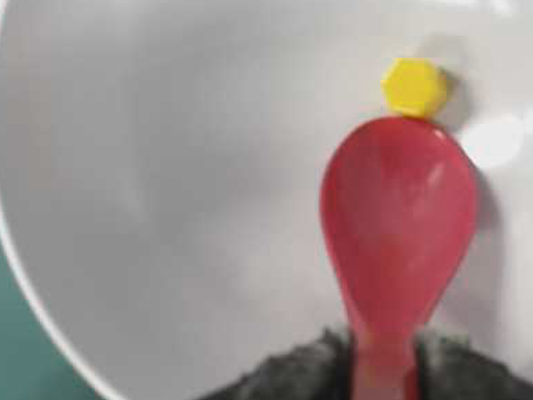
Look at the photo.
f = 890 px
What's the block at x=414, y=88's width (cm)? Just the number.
1.8

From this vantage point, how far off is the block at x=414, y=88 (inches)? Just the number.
8.9

